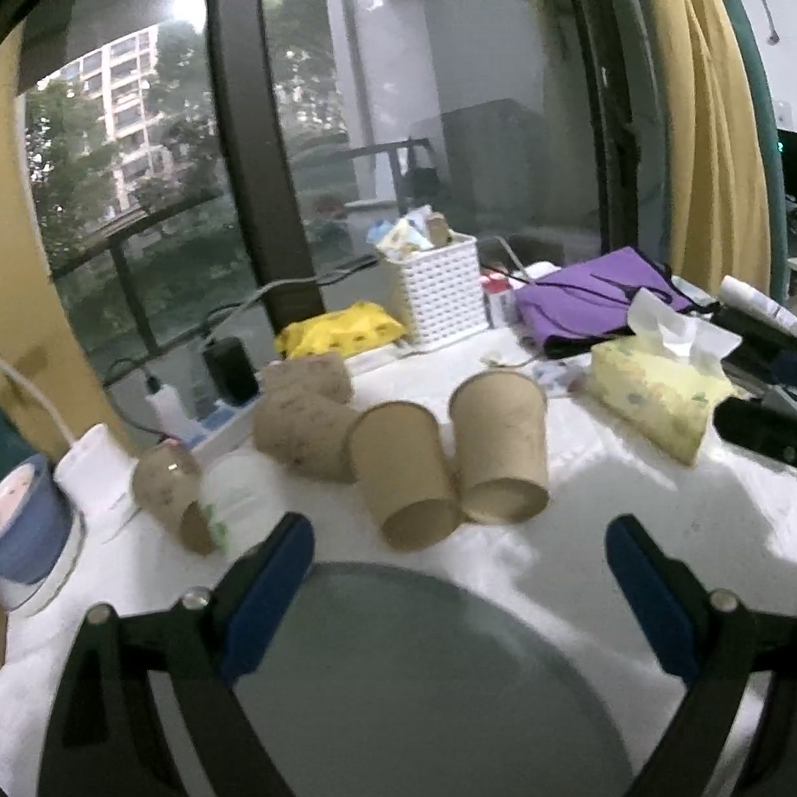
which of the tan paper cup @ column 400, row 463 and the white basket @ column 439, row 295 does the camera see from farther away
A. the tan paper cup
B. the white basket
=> B
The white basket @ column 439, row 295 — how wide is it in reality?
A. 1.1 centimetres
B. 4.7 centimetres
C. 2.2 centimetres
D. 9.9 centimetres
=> D
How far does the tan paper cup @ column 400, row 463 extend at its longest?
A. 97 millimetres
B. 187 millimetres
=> A
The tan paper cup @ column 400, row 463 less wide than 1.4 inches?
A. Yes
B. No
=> B
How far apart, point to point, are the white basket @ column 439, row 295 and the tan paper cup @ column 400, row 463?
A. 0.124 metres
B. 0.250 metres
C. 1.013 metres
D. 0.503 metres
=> B
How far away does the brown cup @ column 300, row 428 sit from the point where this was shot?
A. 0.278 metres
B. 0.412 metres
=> A
